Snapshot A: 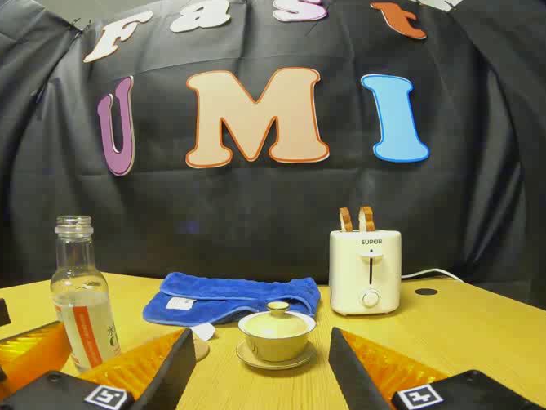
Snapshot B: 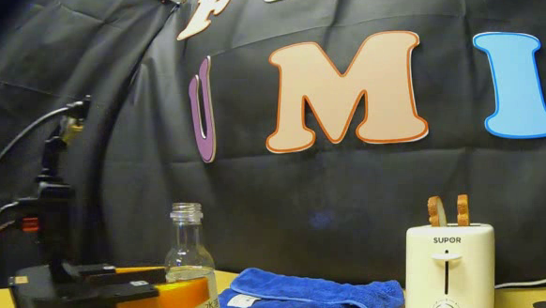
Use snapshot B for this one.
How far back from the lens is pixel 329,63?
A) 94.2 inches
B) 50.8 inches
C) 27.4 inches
C)
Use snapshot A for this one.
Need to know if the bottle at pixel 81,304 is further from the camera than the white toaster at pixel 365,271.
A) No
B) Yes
A)
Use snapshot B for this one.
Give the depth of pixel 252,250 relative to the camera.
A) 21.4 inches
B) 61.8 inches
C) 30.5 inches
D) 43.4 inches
C)
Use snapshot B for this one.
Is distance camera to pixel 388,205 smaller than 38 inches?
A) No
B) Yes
B)
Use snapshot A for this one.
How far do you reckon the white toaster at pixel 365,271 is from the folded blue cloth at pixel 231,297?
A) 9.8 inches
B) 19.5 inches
A)
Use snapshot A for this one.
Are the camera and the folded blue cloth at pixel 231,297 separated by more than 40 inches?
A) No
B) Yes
A)
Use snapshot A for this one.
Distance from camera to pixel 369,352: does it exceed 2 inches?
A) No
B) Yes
B)
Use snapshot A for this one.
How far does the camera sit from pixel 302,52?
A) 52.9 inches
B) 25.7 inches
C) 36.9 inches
B)
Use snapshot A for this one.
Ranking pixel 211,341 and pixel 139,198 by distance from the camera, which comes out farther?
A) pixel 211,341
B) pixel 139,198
B)
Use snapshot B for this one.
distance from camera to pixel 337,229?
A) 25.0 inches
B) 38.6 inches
A)
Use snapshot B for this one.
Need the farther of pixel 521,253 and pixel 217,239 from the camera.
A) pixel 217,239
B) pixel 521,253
A)
